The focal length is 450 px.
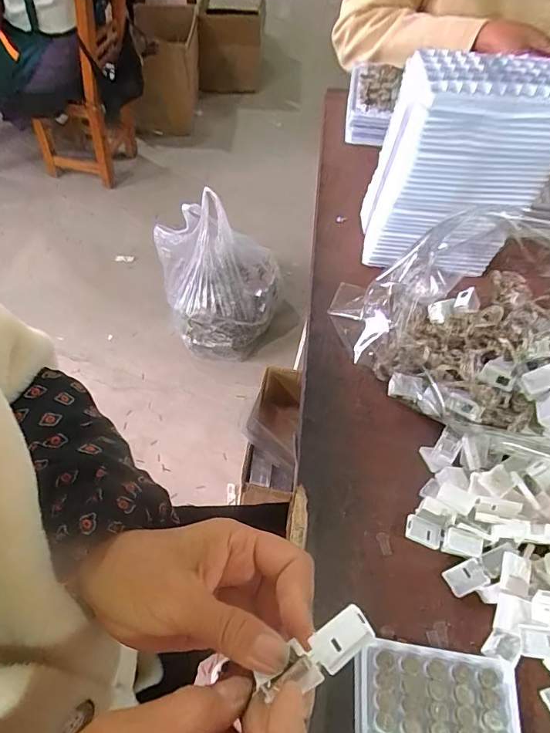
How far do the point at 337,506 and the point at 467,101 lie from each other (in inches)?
13.52

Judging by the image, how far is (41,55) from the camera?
1509mm

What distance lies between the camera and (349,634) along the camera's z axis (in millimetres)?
191

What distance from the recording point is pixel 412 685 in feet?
0.892

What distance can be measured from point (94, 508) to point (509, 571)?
29.0 cm

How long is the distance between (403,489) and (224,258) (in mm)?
991

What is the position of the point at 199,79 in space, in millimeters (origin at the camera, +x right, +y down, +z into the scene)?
(-361, -1233, 2200)

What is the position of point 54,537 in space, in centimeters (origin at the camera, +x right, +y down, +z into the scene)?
(-11.8, 9.1, 21.4)

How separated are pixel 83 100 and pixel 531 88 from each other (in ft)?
5.138

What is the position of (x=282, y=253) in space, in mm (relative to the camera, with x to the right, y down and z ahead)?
(11, -395, 1781)

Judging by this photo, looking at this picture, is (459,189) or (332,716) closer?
(332,716)

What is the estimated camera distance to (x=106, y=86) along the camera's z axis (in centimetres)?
167.9

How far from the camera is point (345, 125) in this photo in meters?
0.665

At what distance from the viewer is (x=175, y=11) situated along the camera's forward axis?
2.086 meters

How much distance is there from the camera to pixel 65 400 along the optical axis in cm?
30.2

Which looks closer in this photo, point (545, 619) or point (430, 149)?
point (545, 619)

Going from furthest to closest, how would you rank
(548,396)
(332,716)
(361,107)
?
(361,107)
(548,396)
(332,716)

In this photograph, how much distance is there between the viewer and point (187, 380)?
127.4cm

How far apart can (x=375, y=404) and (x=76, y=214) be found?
64.73 inches

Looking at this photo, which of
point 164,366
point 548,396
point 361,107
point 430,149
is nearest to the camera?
point 548,396

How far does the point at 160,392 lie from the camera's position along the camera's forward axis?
4.136 feet

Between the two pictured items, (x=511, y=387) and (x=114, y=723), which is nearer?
(x=114, y=723)

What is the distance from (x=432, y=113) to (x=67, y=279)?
1393 millimetres
